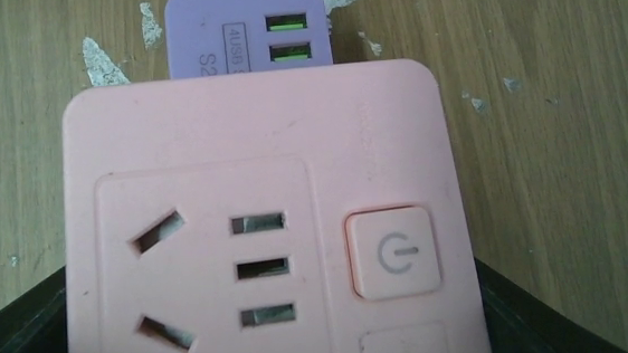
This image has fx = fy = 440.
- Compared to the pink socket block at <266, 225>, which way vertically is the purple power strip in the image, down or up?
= up
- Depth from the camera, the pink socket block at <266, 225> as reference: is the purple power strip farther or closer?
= farther
